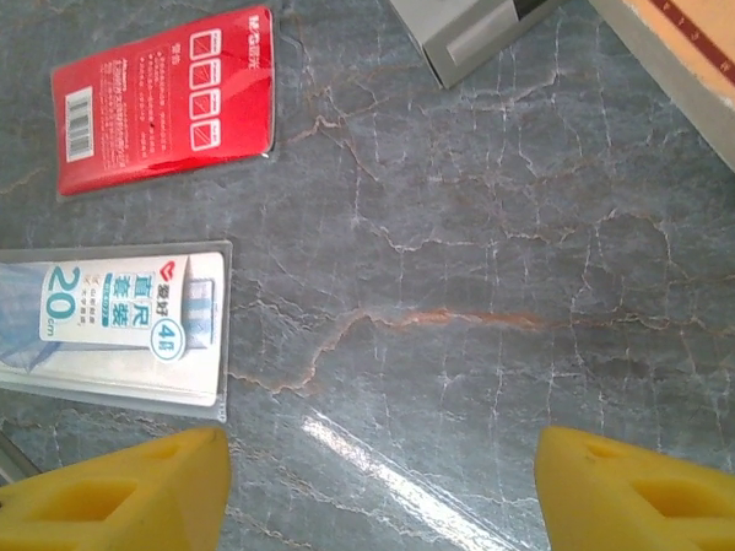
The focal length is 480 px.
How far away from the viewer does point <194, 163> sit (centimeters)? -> roughly 25.3 cm
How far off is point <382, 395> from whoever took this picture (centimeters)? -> roughly 19.8 cm
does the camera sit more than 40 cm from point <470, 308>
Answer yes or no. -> no
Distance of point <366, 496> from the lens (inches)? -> roughly 7.7 in
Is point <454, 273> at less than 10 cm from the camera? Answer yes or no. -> no
